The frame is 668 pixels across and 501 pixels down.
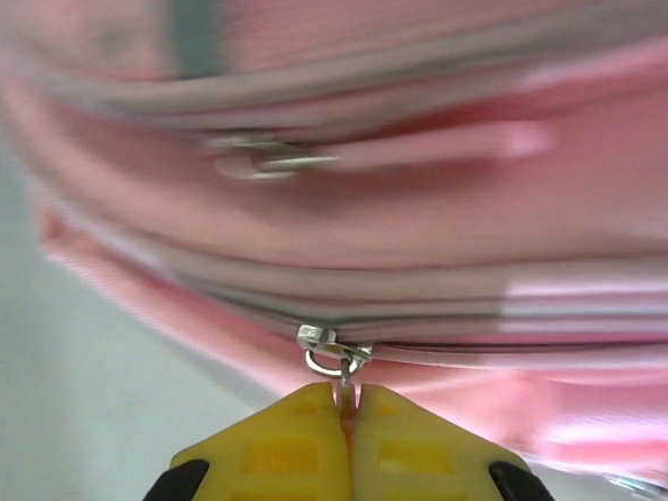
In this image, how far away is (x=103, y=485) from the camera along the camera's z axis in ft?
0.733

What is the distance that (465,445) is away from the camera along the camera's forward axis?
6.8 cm

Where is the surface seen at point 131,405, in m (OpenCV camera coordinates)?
(-0.099, 0.076, 0.220)

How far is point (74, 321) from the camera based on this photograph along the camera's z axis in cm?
23.6

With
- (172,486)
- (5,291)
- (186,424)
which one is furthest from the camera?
(5,291)

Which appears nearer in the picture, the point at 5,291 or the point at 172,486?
the point at 172,486

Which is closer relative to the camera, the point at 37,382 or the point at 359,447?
the point at 359,447

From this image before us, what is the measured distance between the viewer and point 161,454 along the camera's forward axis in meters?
0.213

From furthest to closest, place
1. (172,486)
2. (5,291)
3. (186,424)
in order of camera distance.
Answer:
(5,291), (186,424), (172,486)

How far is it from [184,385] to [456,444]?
0.560ft

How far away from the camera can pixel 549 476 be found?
0.158 m

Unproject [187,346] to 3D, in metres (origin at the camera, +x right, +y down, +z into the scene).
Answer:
(-0.068, 0.045, 0.211)

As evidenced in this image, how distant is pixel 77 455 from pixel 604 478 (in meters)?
0.238

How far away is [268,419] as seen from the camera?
7.6 cm

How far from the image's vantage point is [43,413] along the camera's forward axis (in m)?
0.240

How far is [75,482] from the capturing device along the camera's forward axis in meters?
0.230

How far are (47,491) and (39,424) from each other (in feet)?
0.112

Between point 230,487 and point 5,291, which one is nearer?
point 230,487

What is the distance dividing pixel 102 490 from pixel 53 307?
9.7 centimetres

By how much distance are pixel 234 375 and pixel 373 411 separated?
13.4cm

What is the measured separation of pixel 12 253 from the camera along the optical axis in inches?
10.01

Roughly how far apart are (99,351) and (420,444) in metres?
0.207

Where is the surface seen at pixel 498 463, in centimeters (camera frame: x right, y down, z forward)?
(2.3, 3.0, 6.2)
